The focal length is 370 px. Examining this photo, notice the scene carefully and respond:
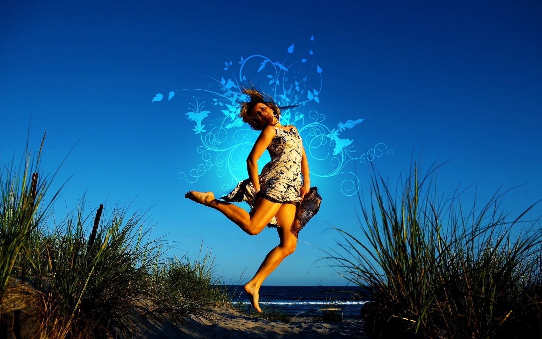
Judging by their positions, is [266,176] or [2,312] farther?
[266,176]

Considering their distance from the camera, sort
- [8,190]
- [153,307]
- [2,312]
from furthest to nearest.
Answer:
[153,307] > [8,190] > [2,312]

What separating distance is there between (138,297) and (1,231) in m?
1.65

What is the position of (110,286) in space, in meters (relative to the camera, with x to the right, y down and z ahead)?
(-1.18, 0.85, 2.72)

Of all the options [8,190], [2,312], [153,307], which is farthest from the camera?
[153,307]

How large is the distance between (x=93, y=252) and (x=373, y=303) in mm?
2055

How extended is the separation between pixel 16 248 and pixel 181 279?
9.96 ft

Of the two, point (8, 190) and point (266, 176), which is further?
point (266, 176)

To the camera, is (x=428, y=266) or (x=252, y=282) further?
(x=252, y=282)

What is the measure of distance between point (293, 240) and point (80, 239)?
202 cm

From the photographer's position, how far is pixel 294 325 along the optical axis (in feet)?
14.5

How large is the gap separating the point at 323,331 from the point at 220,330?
1.12m

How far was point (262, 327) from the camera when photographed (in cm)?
426

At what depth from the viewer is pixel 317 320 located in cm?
592

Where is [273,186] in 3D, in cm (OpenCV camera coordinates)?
(3, 17, 376)

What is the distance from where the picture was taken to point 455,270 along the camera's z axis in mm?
2149

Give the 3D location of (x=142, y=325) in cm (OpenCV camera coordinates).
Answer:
(-112, 135, 322)

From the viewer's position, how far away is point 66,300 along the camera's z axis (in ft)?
7.56

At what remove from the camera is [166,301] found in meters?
3.83

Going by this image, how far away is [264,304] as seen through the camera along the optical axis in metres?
8.15

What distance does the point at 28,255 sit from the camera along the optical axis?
2.34m

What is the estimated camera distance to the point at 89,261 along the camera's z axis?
2809mm

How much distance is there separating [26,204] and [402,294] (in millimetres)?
2174
